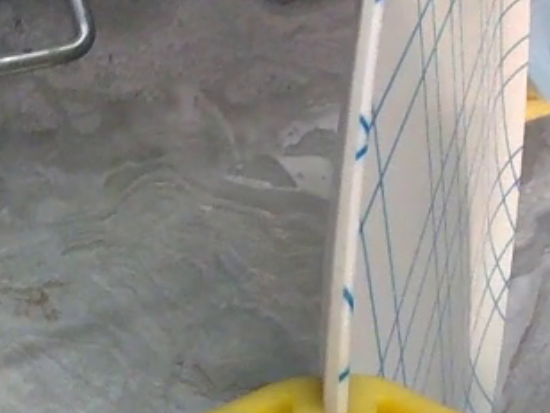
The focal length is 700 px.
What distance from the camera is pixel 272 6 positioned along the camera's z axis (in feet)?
1.094

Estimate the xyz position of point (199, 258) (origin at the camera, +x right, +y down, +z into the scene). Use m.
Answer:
(-0.031, 0.021, 0.294)

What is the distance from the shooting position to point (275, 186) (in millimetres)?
320

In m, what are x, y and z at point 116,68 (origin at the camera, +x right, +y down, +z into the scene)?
(-0.064, -0.056, 0.287)

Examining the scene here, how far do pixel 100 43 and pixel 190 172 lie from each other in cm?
6.4

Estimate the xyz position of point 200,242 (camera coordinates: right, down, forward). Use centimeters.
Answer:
(-3.0, 1.4, 29.5)

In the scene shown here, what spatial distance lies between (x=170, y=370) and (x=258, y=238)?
67 millimetres

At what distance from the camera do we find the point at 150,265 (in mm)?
282

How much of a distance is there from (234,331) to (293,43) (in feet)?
0.456

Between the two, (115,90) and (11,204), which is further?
(115,90)

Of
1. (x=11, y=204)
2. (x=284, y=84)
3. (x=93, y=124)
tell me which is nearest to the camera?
(x=11, y=204)

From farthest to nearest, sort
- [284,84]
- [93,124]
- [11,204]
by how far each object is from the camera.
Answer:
[284,84], [93,124], [11,204]

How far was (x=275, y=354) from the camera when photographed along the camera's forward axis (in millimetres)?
305

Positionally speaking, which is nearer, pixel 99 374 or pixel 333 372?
pixel 333 372

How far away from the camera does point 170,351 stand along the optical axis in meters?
0.281

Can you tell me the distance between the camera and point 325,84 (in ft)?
1.131

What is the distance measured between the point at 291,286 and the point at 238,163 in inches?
2.35

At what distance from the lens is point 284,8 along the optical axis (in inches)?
13.28

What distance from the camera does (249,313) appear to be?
0.302 metres

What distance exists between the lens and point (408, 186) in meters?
0.135

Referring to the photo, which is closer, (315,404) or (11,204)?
(315,404)

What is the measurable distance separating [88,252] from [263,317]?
3.14 inches

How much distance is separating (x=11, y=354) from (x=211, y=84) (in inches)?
5.30
